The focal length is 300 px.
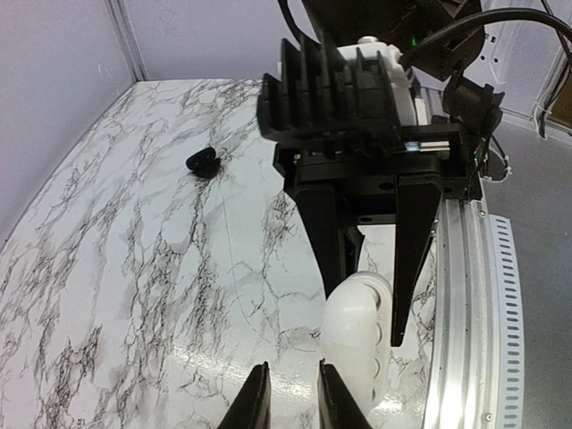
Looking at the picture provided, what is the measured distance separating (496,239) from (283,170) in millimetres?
353

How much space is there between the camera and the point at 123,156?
0.49m

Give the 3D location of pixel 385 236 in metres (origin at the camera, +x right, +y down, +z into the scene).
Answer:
(0.117, 0.020, 0.365)

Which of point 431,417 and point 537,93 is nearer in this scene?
point 431,417

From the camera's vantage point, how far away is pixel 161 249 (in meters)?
0.37

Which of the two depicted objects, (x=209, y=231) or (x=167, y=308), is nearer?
(x=167, y=308)

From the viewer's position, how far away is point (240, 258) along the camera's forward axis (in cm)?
35.9

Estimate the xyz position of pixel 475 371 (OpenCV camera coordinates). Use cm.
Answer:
(20.0, 16.4, 26.0)

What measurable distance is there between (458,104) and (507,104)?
31.6 centimetres

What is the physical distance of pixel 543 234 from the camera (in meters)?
0.35

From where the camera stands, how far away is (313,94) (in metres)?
0.07

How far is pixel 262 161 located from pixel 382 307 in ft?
1.21

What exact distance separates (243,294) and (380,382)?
0.24m

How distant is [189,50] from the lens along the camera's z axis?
2.077 ft

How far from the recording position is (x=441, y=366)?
0.880 ft

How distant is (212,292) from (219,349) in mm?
68

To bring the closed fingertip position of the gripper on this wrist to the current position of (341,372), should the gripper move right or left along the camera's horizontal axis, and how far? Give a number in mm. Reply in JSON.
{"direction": "right", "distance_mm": 19}

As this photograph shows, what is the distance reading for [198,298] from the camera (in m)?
0.33

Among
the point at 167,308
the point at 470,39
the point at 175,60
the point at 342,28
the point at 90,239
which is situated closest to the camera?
the point at 342,28

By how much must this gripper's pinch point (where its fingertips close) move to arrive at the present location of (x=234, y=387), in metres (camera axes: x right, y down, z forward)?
(-0.059, 0.116, 0.179)

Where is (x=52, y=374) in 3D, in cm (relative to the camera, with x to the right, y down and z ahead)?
(-30.8, 19.7, 26.8)

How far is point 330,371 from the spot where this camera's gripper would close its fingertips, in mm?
16

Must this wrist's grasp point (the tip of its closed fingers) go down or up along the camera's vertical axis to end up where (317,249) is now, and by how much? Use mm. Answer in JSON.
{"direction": "up", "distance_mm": 39}

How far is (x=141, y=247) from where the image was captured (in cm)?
37.4

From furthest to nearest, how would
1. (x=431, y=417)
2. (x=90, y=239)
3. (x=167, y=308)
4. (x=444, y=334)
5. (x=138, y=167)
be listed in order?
(x=138, y=167) → (x=90, y=239) → (x=167, y=308) → (x=444, y=334) → (x=431, y=417)

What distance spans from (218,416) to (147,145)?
45.8 cm

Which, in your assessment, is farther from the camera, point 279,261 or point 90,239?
point 90,239
